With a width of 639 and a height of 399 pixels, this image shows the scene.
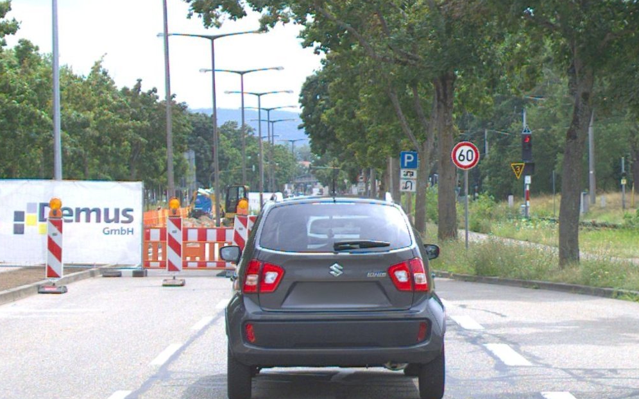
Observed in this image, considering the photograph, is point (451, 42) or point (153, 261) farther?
point (451, 42)

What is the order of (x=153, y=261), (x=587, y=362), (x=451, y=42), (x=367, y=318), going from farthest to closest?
1. (x=451, y=42)
2. (x=153, y=261)
3. (x=587, y=362)
4. (x=367, y=318)

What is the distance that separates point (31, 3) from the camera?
72.1 meters

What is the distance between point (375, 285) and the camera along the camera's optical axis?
15.6m

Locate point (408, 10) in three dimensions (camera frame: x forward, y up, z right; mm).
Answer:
(64678, 5509, 2614)

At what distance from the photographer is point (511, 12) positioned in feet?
142

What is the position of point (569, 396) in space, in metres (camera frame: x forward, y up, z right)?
(17.31, -1.55, 1.98)

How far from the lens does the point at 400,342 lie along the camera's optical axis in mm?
15581

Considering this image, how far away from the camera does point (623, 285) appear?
36.7 metres

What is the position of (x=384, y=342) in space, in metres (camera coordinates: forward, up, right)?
(15.55, -1.00, 0.46)

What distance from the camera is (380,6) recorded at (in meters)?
53.2

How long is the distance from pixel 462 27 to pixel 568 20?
8.40 m

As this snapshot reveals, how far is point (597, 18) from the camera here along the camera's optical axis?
4082 centimetres

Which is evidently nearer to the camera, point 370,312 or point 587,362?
point 370,312

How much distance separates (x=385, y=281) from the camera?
15.6 metres

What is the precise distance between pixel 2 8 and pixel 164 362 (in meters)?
50.0

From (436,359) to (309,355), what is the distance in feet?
2.98

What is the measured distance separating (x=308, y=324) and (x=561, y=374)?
4.41 metres

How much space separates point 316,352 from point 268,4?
36.1m

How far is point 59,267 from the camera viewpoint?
44.9 metres

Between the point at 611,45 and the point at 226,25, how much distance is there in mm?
13586

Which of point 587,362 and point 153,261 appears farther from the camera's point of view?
point 153,261

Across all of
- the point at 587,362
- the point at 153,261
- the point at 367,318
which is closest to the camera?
the point at 367,318
